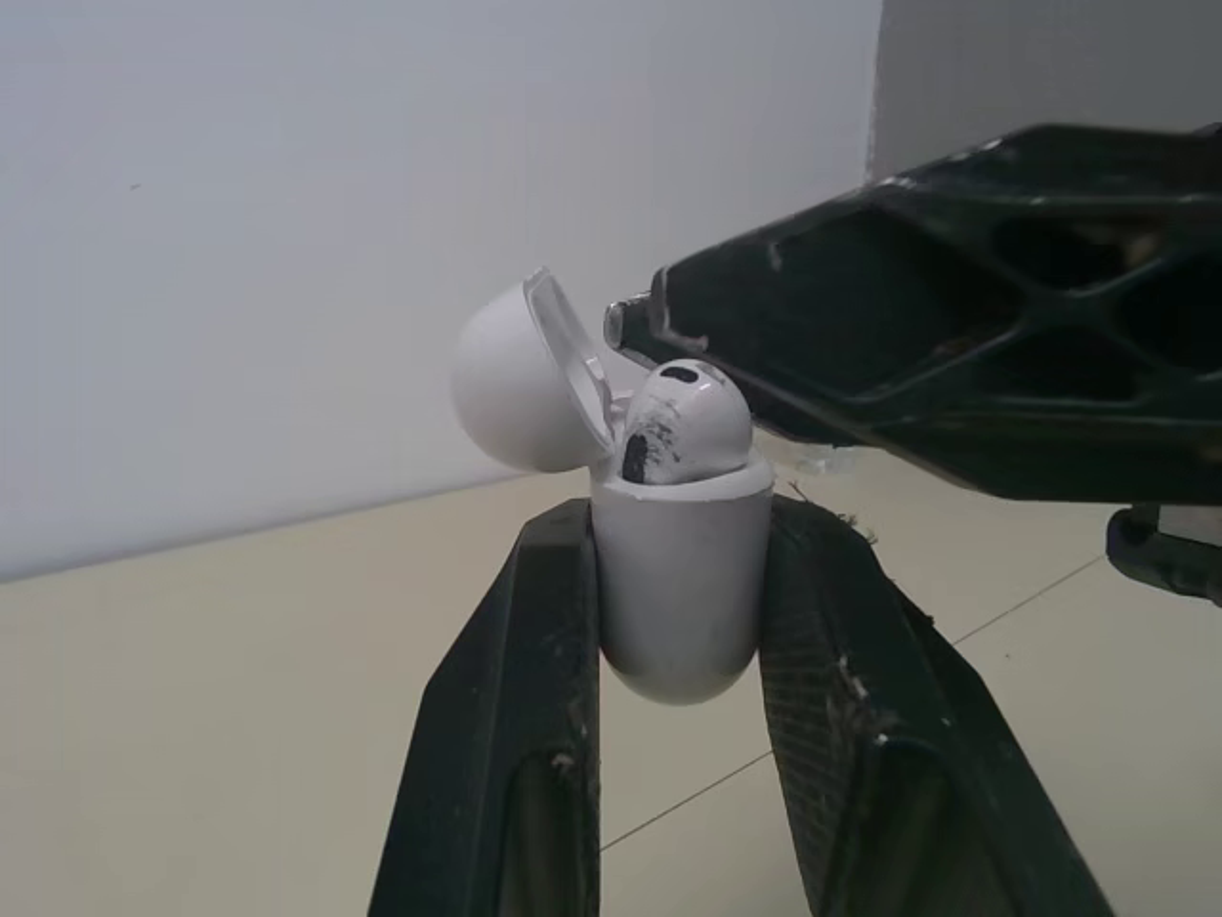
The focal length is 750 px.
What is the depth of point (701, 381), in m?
0.075
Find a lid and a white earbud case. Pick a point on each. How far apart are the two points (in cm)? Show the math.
Lid: at (512, 375), depth: about 7.3 cm
White earbud case: at (678, 619), depth: about 7.9 cm
Offset in the image plane: about 3.0 cm
Depth offset = 7.9 - 7.3 = 0.6 cm
Total distance = sqrt(offset in the image plane^2 + depth offset^2) = sqrt(3.0^2 + 0.6^2) = 3.1 cm
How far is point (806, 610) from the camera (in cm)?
7.1
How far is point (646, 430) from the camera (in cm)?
7.5
